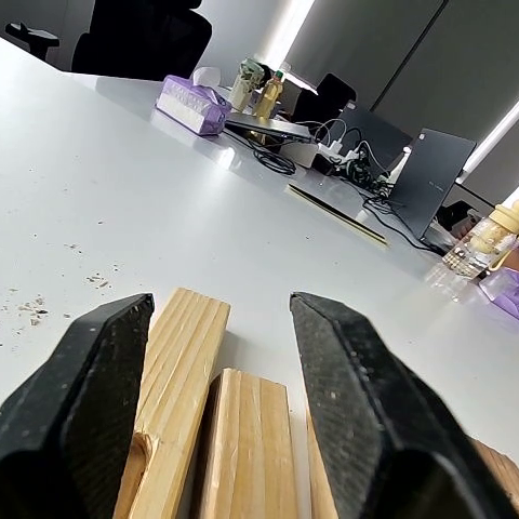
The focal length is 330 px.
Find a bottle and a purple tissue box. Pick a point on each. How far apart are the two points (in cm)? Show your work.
Bottle: at (498, 233), depth ≈ 66.2 cm
Purple tissue box: at (191, 105), depth ≈ 56.9 cm
Difference across the image ≈ 64.8 cm
Depth difference = 66.2 − 56.9 = 9.3 cm
Straight-line distance = √(difference across the image² + depth difference²) = √(64.8² + 9.3²) = 65.5 cm
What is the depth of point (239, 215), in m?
0.374
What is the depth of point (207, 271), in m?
0.252
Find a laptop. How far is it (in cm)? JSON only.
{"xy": [420, 175], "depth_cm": 89.3}
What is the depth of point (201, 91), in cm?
56.9
